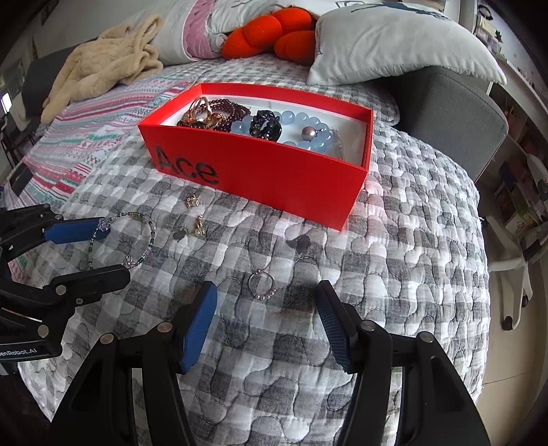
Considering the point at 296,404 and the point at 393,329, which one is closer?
the point at 296,404

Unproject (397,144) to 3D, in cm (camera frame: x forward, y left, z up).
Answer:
(21.4, -16.5, 11.1)

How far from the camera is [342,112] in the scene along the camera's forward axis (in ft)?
0.507

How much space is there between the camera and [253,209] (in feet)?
0.519

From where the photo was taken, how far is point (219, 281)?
0.127 meters

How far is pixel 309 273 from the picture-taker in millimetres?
130

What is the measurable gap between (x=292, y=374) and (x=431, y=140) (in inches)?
15.21

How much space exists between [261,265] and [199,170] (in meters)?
0.092

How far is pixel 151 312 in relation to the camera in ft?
0.372

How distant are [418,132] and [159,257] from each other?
400 mm

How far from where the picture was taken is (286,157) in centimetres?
11.5

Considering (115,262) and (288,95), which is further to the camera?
(288,95)

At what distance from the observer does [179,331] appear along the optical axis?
7.4cm

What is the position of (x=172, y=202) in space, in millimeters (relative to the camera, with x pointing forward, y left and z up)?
(163, 80, 24)

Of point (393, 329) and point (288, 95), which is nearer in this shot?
point (393, 329)

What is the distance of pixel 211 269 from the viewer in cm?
13.2

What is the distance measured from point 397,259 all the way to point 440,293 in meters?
0.051
